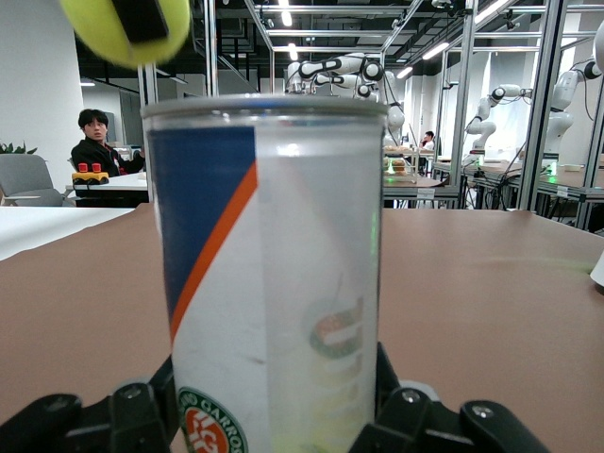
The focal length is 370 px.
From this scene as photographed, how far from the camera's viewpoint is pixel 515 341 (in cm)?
38.1

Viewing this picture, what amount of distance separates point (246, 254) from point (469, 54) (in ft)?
6.564

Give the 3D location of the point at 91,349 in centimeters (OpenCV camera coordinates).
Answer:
(-21.2, 11.8, 36.0)

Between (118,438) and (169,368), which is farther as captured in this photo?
(169,368)

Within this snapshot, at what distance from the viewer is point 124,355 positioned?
13.81 inches

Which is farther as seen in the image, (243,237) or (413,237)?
(413,237)

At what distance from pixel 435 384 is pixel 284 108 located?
0.304 metres

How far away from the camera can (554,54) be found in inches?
40.29

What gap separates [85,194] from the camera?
1.763 meters

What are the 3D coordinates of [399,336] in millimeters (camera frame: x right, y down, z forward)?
(101, 113, 391)

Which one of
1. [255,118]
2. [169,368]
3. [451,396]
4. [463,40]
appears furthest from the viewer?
[463,40]

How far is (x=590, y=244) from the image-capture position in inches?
29.17

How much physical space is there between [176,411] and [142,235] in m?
0.742

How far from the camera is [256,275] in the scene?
8.8cm

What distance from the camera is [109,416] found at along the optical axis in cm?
10.4

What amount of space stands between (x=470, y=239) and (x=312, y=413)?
779 millimetres

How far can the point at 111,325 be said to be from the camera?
0.409m

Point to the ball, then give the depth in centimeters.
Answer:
(125, 28), 24.3 centimeters
